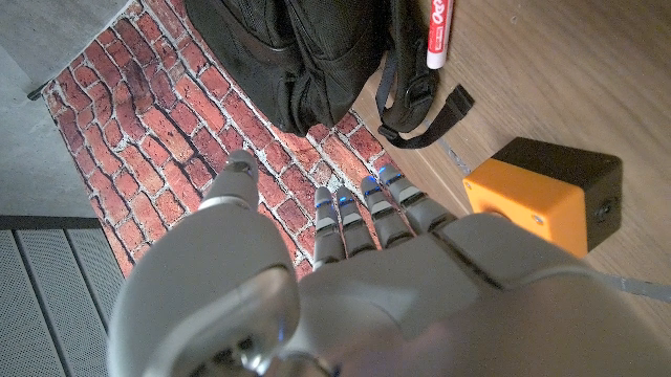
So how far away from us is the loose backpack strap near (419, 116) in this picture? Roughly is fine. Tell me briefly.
298 mm or so.
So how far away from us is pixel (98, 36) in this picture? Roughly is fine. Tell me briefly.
845 mm or so.
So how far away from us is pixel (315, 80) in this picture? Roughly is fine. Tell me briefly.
259 mm or so.
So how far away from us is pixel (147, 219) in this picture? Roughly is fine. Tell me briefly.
714 mm or so.
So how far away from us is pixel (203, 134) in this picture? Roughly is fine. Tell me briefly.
713 mm or so.
